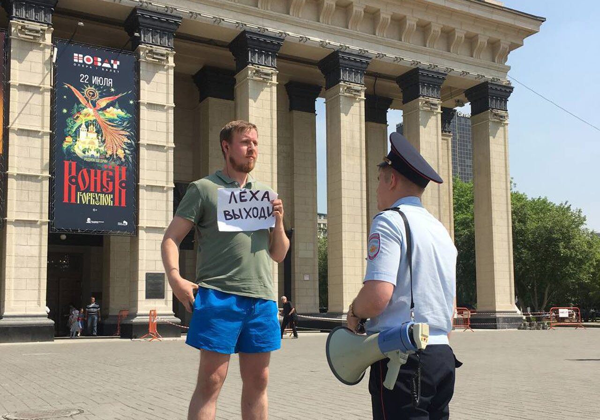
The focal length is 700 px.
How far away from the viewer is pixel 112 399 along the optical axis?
31.0 feet

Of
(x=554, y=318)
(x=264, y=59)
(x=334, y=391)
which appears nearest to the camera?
(x=334, y=391)

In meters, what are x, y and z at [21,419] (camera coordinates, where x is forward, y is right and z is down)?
(7.80, -3.10, 2.33)

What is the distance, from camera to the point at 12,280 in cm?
2320

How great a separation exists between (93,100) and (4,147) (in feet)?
11.8

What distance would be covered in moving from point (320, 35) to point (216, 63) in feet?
18.2

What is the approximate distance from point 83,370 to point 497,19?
28801 mm

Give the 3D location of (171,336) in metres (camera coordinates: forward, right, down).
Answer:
(25.59, -4.69, 4.60)

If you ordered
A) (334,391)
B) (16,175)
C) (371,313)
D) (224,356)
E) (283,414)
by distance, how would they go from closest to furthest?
(371,313) → (224,356) → (283,414) → (334,391) → (16,175)

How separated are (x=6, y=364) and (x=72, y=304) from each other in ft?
57.9

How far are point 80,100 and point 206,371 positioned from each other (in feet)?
74.5

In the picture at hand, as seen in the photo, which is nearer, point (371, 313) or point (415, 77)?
point (371, 313)

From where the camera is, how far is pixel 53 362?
15.4 meters

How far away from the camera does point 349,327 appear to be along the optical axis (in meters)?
3.70

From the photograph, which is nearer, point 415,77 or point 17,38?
point 17,38

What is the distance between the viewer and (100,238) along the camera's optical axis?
32.7 m

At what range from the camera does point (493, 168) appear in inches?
1417

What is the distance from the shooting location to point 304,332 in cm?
3222

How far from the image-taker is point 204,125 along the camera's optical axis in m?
34.0

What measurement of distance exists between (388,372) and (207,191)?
2.07 metres

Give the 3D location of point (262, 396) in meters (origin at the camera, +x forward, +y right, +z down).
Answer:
(4.93, -0.26, 1.31)

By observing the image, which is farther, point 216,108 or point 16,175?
point 216,108

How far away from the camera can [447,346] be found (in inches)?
144
